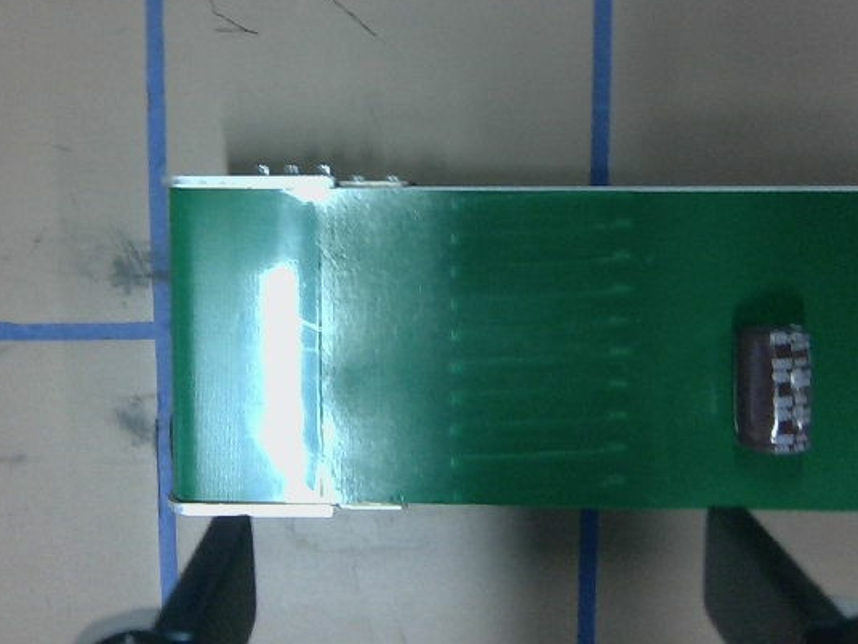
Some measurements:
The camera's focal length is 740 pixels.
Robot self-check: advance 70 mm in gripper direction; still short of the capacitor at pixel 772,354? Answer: yes
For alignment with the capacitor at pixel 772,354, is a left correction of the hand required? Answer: no
